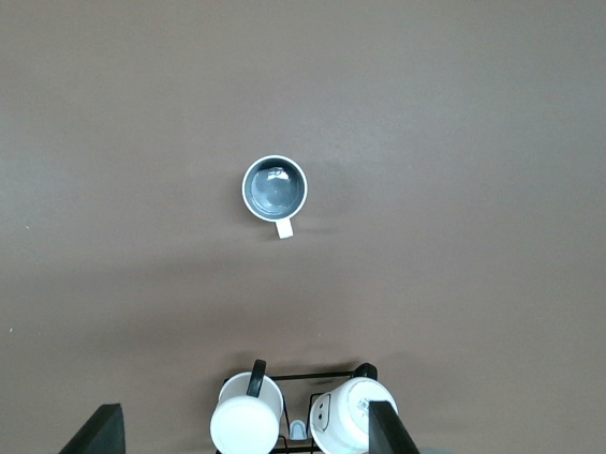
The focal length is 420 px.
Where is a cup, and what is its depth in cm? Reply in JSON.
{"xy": [244, 427], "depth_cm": 51.6}
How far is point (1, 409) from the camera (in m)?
0.688
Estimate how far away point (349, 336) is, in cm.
65.1
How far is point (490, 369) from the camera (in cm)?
65.4
